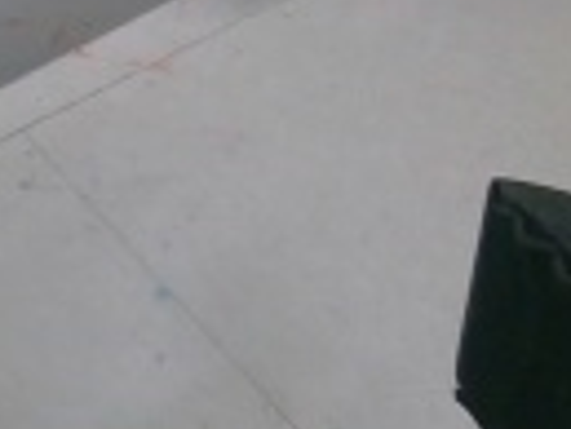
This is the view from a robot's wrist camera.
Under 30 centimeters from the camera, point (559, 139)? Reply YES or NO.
YES
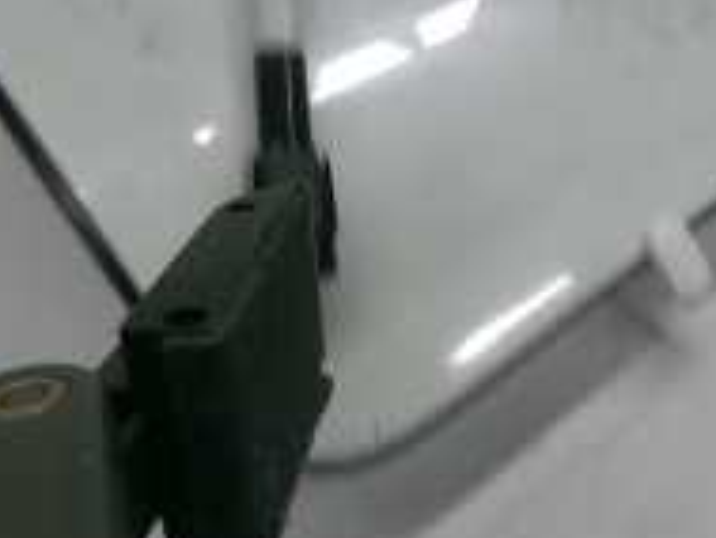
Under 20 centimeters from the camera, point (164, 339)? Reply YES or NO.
YES
